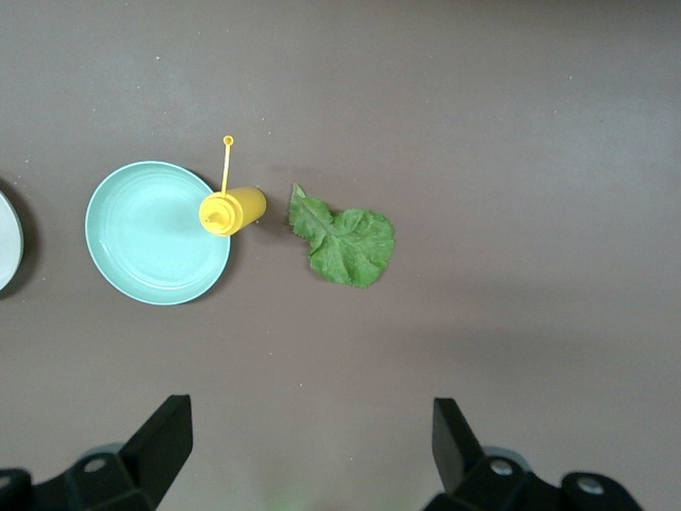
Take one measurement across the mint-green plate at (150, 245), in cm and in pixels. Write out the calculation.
Actual size ~ 19.8 cm
Edge pixels: (130, 164), (180, 302)
Size in pixels = sqrt((180 - 130)**2 + (302 - 164)**2) = 147 px
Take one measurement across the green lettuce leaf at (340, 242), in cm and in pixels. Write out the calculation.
Actual size ~ 14.5 cm
Edge pixels: (291, 224), (388, 259)
Size in pixels = sqrt((388 - 291)**2 + (259 - 224)**2) = 103 px
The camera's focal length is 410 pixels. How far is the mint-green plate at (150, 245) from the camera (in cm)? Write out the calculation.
Distance from the camera = focal length * actual size / size in pixels = 410 * 19.8 / 147 = 55.2 cm
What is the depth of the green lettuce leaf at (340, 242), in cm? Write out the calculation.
Distance from the camera = focal length * actual size / size in pixels = 410 * 14.5 / 103 = 57.7 cm
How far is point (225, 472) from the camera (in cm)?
66.7
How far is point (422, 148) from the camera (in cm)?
55.8
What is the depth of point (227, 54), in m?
0.534
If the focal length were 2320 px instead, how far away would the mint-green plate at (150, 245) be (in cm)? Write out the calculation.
Distance from the camera = focal length * actual size / size in pixels = 2320 * 19.8 / 147 = 312.5 cm
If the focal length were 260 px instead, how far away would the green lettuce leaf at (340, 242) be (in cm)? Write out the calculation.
Distance from the camera = focal length * actual size / size in pixels = 260 * 14.5 / 103 = 36.6 cm
